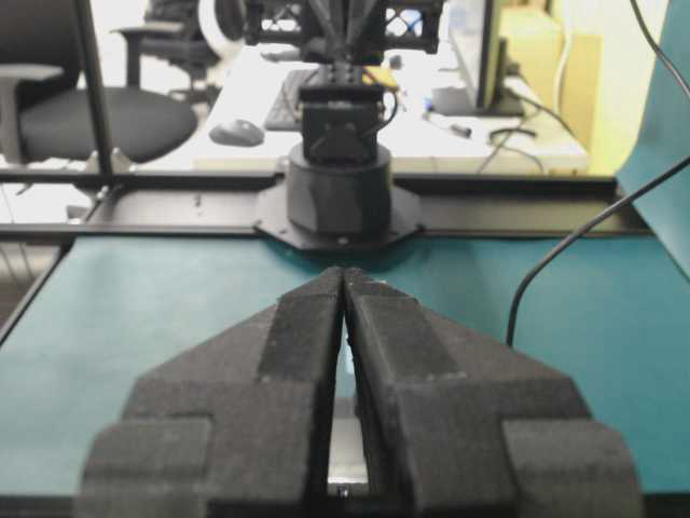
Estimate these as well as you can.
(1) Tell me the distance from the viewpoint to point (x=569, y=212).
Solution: 0.715 metres
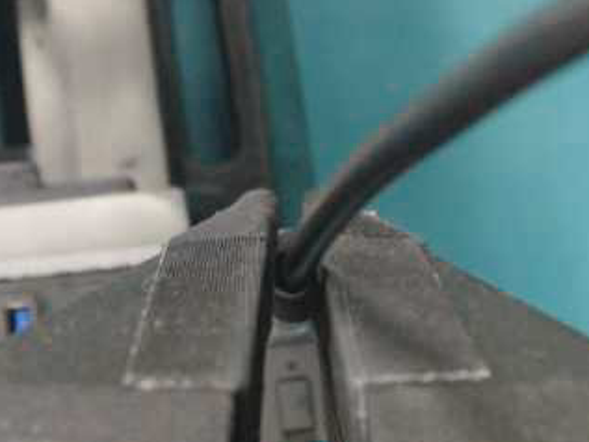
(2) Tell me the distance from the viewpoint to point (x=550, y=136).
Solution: 0.366 metres
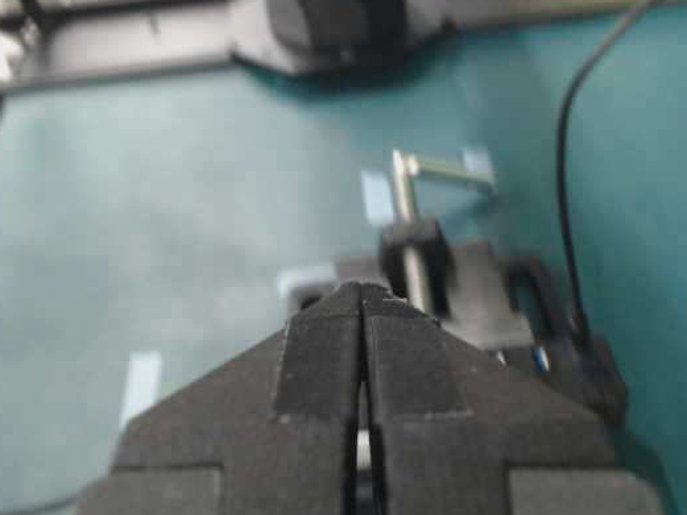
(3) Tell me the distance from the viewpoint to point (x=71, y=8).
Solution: 0.828 metres
